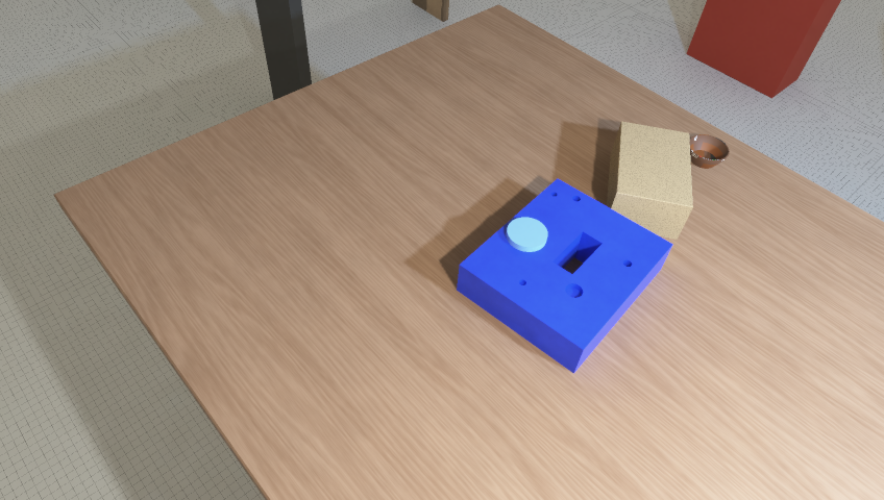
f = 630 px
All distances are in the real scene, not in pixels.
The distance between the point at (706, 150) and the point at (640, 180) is 20.9 cm.
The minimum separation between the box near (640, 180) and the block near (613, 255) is 1.7 cm.
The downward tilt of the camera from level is 49°.
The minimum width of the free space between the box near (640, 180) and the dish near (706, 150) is 1.9 cm.
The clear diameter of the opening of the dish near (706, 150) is 5.7 cm.
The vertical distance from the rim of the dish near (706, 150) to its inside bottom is 2.2 cm.
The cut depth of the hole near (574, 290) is 0.8 cm.
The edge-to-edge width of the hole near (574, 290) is 2.0 cm.
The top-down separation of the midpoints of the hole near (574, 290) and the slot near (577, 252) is 5.9 cm.
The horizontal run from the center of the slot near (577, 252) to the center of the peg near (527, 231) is 6.4 cm.
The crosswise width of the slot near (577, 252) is 2.8 cm.
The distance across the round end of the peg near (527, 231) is 4.9 cm.
